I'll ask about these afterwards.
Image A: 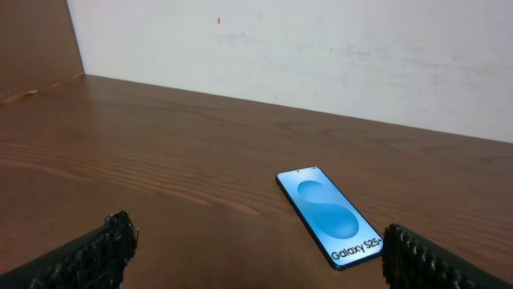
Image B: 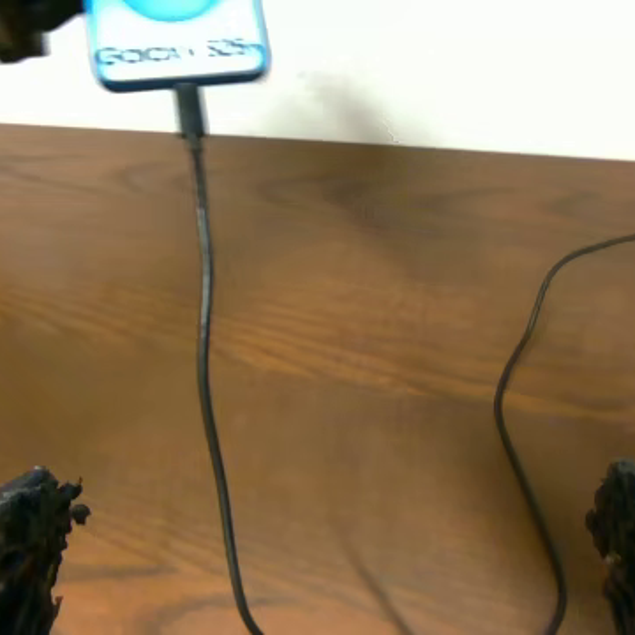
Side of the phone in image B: left.
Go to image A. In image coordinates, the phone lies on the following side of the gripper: right.
